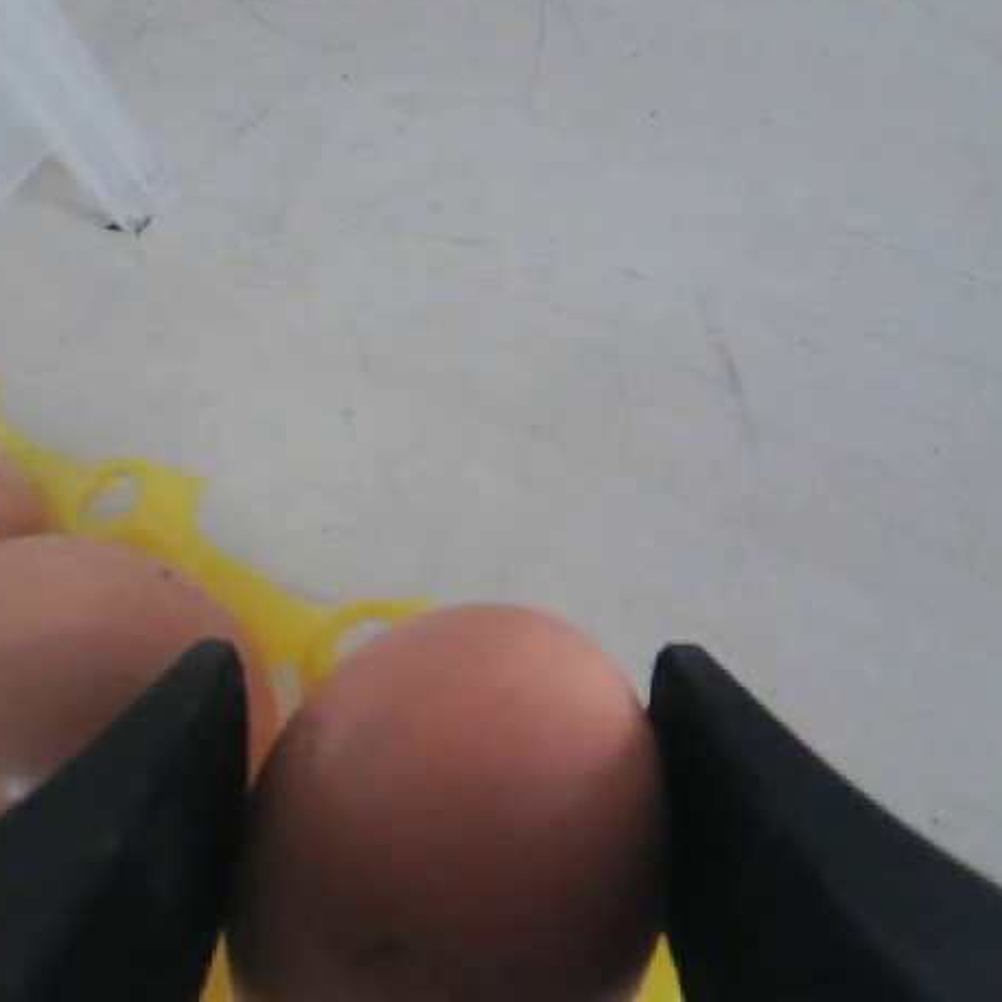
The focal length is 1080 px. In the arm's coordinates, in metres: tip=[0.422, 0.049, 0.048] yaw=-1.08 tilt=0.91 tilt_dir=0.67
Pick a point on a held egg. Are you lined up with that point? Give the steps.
Held egg: at (451, 806)
Going straight down, the gripper lands at: (453, 719)
Error right in the image: about 0.006 m
Error up in the image: about -0.014 m
Image right, in the arm's axes = (cos(yaw), sin(yaw)) = (cos(-1.08), sin(-1.08)) = (0.471, -0.882)
Image up, in the arm's axes = (-sin(yaw), cos(yaw)) = (0.882, 0.471)
Move = error right * image right + error up * image up = 0.006 * (0.471, -0.882) + (-0.014) * (0.882, 0.471) = (-0.010, -0.012) m
New position = tip + move = (0.422, 0.049) + (-0.010, -0.012) = (0.412, 0.037) m
Length of the move = sqrt((-0.010)^2 + (-0.012)^2) = 0.016 m
Lined up (within 0.02 m)? 0.016 < 0.02, so yes
